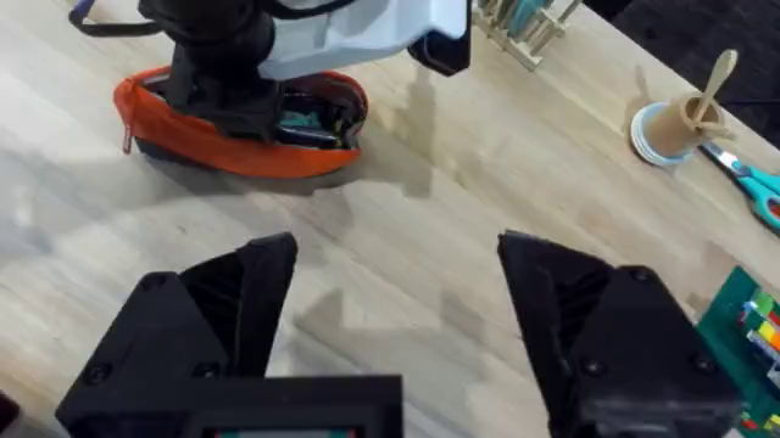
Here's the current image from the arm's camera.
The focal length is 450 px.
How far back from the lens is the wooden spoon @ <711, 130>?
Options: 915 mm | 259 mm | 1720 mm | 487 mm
487 mm
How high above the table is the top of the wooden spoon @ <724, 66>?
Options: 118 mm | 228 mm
118 mm
